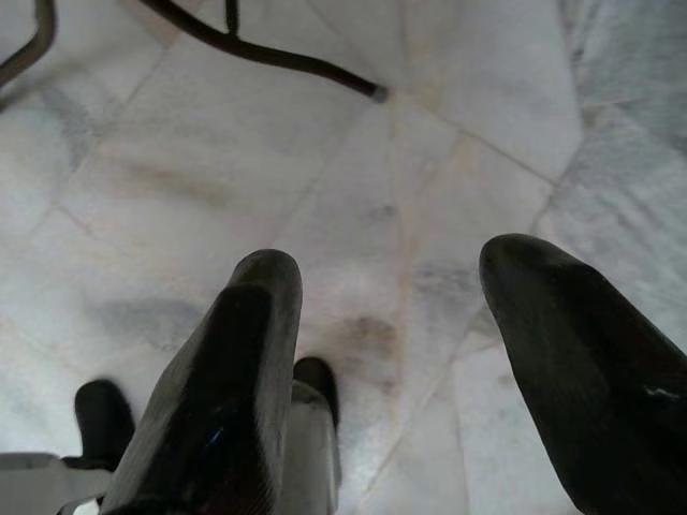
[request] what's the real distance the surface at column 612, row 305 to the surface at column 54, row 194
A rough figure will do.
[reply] 78 centimetres
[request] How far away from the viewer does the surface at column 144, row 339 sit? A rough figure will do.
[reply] 64 centimetres
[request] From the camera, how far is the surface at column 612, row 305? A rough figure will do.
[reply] 7 centimetres
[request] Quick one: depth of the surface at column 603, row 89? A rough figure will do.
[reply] 67 centimetres
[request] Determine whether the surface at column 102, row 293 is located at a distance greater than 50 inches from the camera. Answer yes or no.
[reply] no
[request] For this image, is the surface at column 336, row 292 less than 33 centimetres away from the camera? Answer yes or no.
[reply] no
